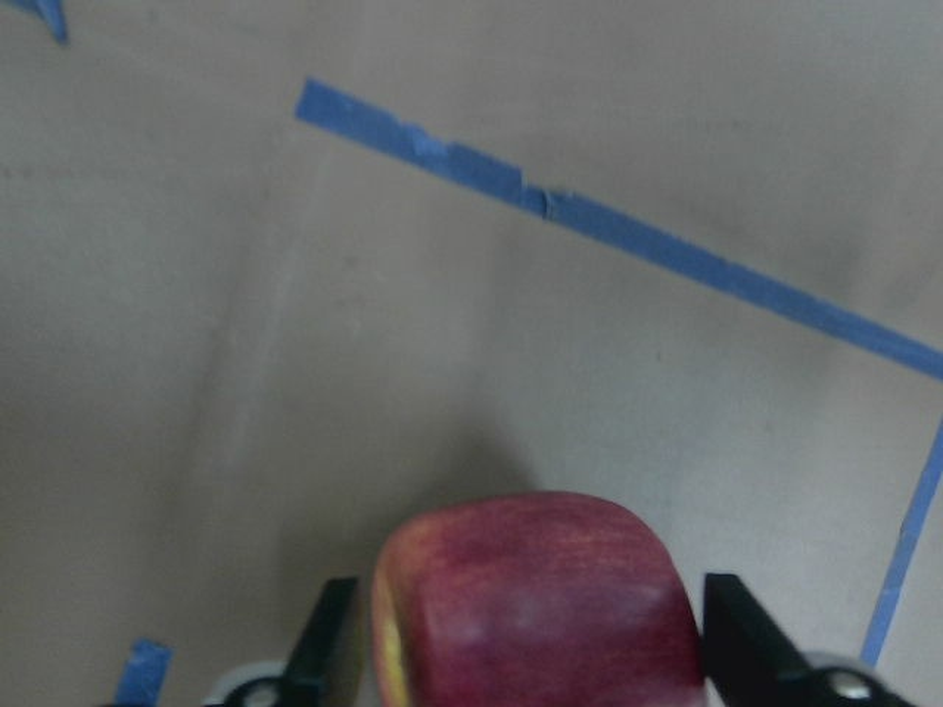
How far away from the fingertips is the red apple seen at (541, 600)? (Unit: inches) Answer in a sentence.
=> The distance from the fingertips to the red apple seen at (541, 600) is 1.1 inches.
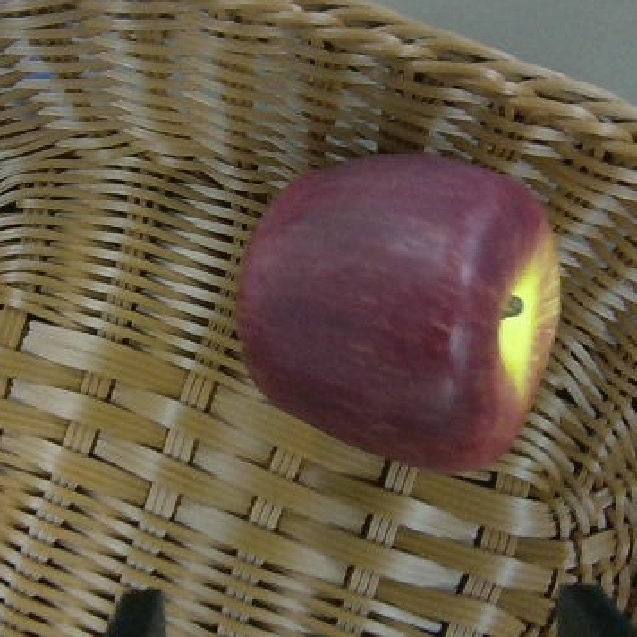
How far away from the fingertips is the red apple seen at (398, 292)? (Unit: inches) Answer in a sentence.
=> The distance from the fingertips to the red apple seen at (398, 292) is 2.8 inches.
